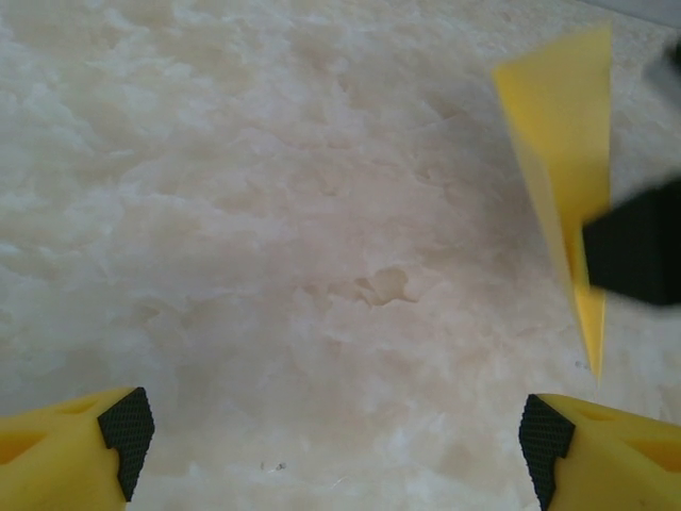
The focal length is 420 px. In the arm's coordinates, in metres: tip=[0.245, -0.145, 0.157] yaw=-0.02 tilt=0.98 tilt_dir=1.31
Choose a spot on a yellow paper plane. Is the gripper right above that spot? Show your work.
Yellow paper plane: at (559, 141)
Where the gripper would land: (241, 447)
Gap right in the picture ≈ 0.152 m
Gap up in the picture ≈ 0.162 m
Picture right, in the arm's axes = (cos(yaw), sin(yaw)) = (cos(-0.02), sin(-0.02)) = (1.000, -0.020)
Picture up, in the arm's axes = (-sin(yaw), cos(yaw)) = (0.020, 1.000)
Move = gap right * picture right + gap up * picture up = 0.152 * (1.000, -0.020) + 0.162 * (0.020, 1.000) = (0.155, 0.159) m
Goal = tip + move = (0.245, -0.145) + (0.155, 0.159) = (0.400, 0.014) m
Length of the move = sqrt(0.155^2 + 0.159^2) = 0.222 m
Lined up (within 0.02 m)? 0.222 >= 0.02, so no
